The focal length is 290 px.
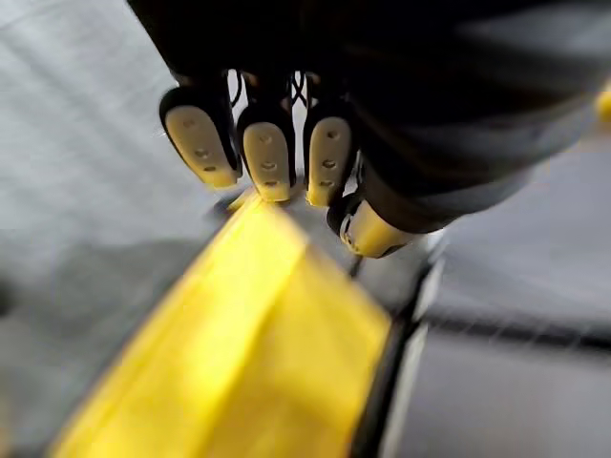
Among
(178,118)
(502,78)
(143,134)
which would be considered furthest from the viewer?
(143,134)

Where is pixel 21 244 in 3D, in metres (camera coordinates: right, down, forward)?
(-0.466, 0.014, 0.452)

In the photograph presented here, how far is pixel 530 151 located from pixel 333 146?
0.06 meters

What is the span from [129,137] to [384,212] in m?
0.60

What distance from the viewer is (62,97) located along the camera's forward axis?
1.552 ft

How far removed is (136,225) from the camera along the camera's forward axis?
53.9 cm

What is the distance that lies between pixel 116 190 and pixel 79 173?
0.06 metres

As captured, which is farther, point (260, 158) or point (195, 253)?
point (195, 253)

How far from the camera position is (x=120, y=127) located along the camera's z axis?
0.53 m

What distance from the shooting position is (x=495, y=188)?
0.08 metres

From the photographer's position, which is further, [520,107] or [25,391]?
[25,391]

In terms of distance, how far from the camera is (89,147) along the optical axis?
0.49 metres

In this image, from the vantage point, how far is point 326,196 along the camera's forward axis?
0.13 metres

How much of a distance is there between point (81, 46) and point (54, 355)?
529mm

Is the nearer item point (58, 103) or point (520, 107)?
point (520, 107)

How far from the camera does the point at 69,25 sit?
0.49 meters

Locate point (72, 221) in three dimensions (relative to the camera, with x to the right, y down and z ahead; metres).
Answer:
(-0.392, -0.023, 0.464)

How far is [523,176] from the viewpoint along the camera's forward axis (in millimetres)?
77

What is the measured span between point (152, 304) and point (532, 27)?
25.87 inches

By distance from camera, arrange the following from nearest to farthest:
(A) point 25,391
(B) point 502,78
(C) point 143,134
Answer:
(B) point 502,78 < (A) point 25,391 < (C) point 143,134

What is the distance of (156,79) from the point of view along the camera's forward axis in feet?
1.94

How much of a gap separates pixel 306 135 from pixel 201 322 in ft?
1.20

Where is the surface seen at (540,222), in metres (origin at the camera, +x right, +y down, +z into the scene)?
(0.700, -0.041, 0.894)
